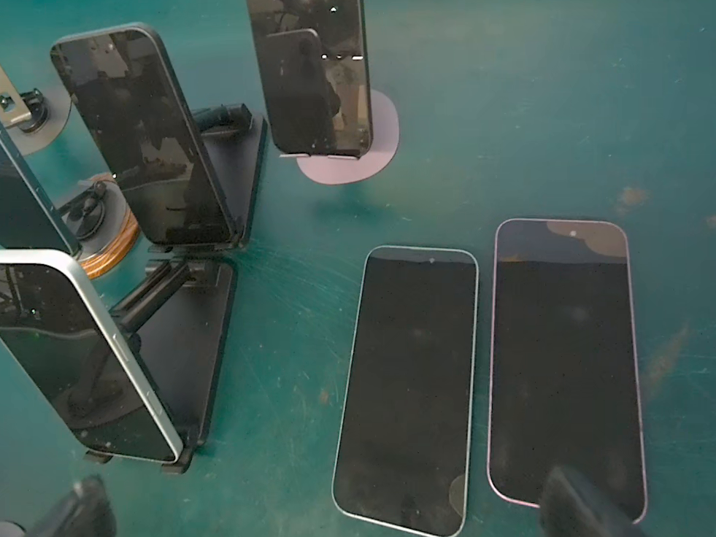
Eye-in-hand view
### Which way should the camera pan to push the white-edged phone located at 67,354 out of the frame as quickly as possible: right or left?
right

### Suppose the picture is reflected across a vertical line. Would the black phone located at 144,134 then sit to the left or right of the silver-edged flat phone located at 409,384?
right

### If a visual-servo error is the white-edged phone located at 67,354's pixel position minus the pink-edged flat phone located at 563,362's, does the x part of that error point left or right?
left

### Measuring the pink-edged flat phone located at 563,362's sideways offset from the gripper along the camera's left-to-right axis, is it positive or negative?
positive

### To approach the silver-edged flat phone located at 409,384 from its side facing away from the gripper, should you come in from the right or left, in the camera's view?
right

### If the robot turns its camera a little to the left, does the black phone located at 144,134 move toward the middle of the view?
yes

